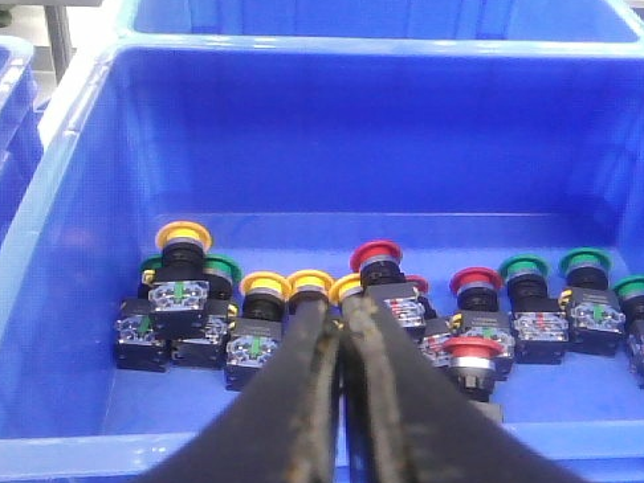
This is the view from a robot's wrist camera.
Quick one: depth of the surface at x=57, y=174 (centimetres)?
35.1 cm
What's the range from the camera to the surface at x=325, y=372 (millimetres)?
102 mm
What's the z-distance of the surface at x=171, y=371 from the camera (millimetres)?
451 mm
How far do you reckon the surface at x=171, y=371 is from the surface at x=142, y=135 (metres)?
0.178 m
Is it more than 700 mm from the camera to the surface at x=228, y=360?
no
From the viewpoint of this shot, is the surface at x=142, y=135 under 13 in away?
no
